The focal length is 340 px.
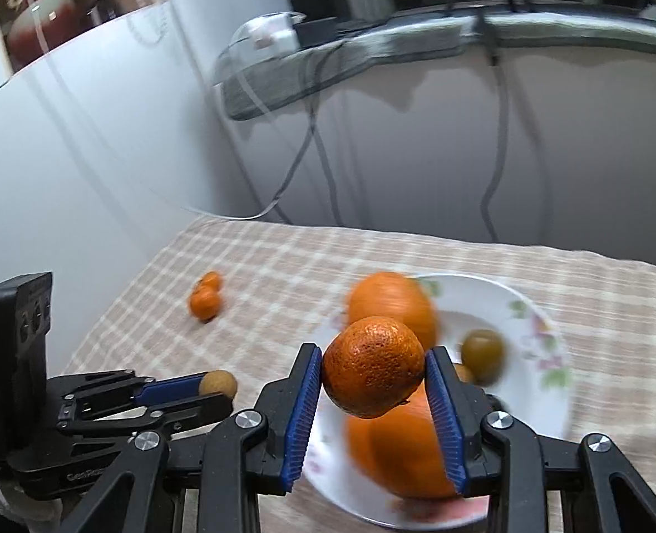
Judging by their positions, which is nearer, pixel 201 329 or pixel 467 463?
pixel 467 463

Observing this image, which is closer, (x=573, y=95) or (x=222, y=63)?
(x=573, y=95)

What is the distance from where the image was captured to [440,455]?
0.422ft

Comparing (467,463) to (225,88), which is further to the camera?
(225,88)

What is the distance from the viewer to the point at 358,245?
0.365 m

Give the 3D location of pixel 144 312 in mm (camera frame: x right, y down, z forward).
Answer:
(-252, 61, 417)

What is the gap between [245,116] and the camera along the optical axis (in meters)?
0.534

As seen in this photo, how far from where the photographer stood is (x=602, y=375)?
0.167m

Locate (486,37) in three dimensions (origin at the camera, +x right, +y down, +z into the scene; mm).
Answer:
(150, -232, 260)

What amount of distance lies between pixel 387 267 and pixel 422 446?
20.6cm

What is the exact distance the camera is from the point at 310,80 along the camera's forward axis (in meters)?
0.428

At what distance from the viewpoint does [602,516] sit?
0.115 feet

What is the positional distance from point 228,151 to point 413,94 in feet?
1.270

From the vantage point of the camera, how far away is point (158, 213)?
0.525m

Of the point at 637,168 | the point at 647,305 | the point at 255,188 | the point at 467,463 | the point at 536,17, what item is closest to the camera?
the point at 467,463

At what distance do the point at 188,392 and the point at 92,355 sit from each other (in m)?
0.301

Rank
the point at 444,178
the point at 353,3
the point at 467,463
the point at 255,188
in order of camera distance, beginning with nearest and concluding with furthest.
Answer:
the point at 467,463, the point at 444,178, the point at 255,188, the point at 353,3

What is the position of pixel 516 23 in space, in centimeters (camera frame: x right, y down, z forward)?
(18.3, -25.3, 24.5)

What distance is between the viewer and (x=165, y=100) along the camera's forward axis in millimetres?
490

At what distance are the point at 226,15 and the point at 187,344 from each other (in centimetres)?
59.8

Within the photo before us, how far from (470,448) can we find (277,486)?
44 mm

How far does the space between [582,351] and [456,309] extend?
10.2cm

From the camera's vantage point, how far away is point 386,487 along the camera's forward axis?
0.483 ft
